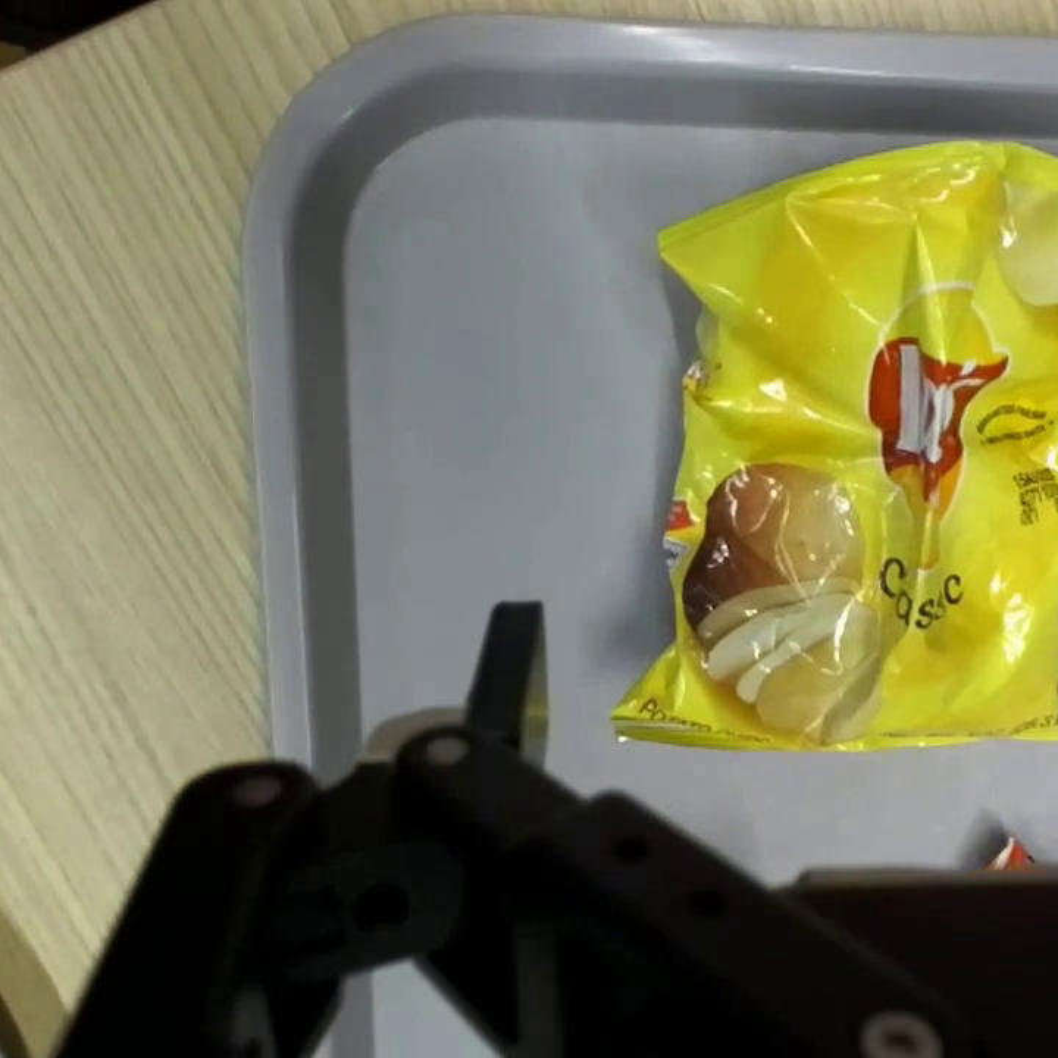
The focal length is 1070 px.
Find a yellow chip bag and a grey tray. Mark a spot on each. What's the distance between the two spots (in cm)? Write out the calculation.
Yellow chip bag: pixel (926, 281), depth ≈ 22.1 cm
Grey tray: pixel (469, 313), depth ≈ 26.5 cm
Offset in the image plane ≈ 10.1 cm
Depth offset = 26.5 - 22.1 = 4.4 cm
Total distance = sqrt(offset in the image plane^2 + depth offset^2) = sqrt(10.1^2 + 4.4^2) = 11.0 cm
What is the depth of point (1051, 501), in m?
0.258
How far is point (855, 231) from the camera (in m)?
0.218
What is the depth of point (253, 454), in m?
0.256
